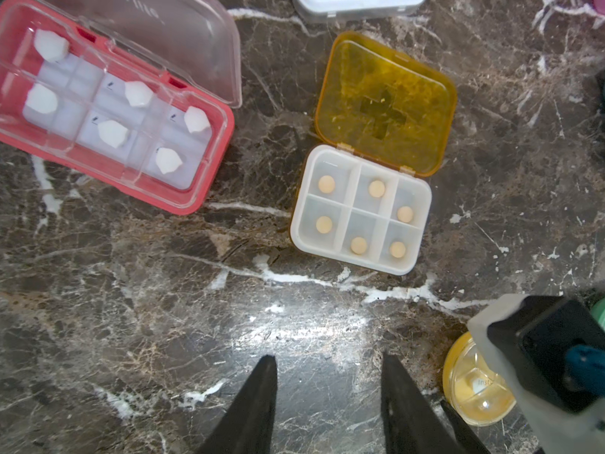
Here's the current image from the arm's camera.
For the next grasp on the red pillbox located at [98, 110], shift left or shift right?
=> left
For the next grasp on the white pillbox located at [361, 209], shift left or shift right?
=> right
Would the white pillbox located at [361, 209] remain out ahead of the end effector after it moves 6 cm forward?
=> yes
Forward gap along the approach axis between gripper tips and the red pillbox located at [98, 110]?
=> approx. 9.2 cm
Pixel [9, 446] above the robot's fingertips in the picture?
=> no
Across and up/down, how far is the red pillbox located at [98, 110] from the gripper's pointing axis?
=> left by 12.8 cm, then up by 7.9 cm
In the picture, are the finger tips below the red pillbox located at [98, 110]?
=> yes
